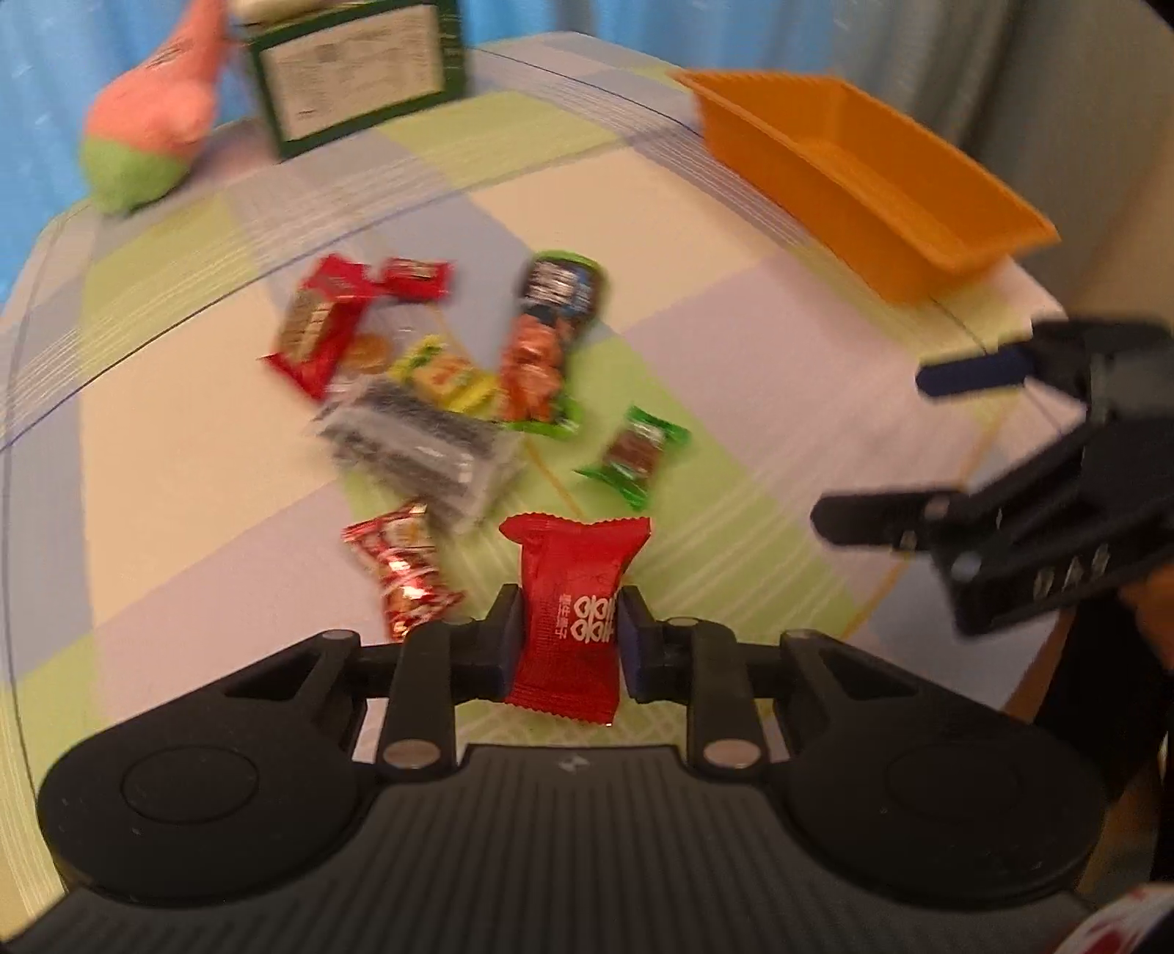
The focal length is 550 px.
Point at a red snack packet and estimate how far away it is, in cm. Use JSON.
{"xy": [573, 588], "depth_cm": 15.0}
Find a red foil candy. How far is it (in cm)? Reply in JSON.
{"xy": [402, 573], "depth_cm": 18.0}
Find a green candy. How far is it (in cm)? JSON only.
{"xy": [637, 456], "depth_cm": 21.1}
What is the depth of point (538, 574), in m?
0.153
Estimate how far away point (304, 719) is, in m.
0.063
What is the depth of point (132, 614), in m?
0.177
